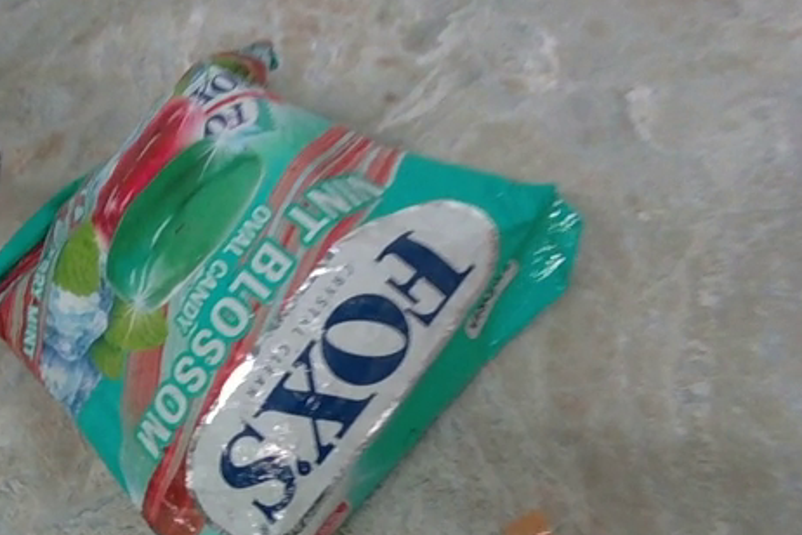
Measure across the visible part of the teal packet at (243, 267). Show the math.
Real span ≈ 11.3 cm
Edges: (120, 151), (419, 433)
Span in the image = sqrt((419 - 120)^2 + (433 - 151)^2) = 411 px
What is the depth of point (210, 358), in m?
0.16
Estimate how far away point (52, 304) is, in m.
0.19
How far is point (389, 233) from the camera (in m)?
0.16
